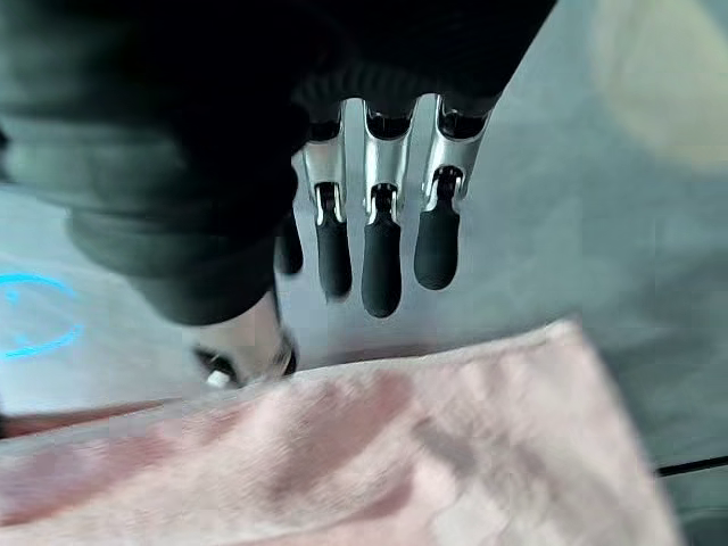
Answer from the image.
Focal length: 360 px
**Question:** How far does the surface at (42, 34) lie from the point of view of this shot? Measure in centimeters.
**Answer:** About 3.8 cm from the camera.

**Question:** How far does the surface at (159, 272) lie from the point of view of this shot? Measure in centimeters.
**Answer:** About 6.8 cm from the camera.

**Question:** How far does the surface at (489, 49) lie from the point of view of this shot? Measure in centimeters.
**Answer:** About 7.5 cm from the camera.

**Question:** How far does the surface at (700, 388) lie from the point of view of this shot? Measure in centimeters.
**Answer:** About 34.0 cm from the camera.

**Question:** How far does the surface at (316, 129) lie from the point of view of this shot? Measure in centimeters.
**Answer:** About 9.9 cm from the camera.

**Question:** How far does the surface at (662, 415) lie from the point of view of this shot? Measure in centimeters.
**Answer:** About 34.8 cm from the camera.

